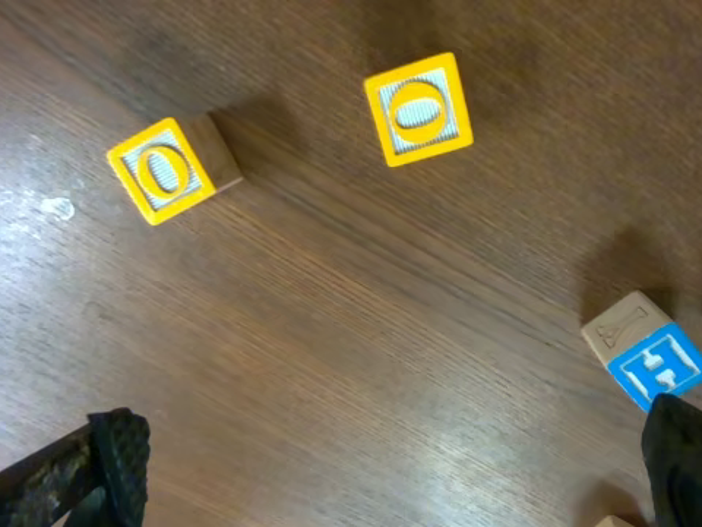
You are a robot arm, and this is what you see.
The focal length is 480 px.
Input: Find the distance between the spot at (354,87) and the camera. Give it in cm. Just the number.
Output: 18.5
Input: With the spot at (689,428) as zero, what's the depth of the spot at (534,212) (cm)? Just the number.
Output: 12.0
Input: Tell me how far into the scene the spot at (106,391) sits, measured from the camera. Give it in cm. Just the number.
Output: 25.1
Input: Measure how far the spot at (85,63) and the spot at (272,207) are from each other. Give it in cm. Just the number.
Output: 9.3
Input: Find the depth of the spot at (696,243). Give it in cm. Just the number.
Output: 18.6
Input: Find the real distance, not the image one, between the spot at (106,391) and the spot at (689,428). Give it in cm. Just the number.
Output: 25.7
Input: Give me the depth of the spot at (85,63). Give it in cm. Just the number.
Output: 19.6
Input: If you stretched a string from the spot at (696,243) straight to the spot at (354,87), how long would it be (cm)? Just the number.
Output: 15.4
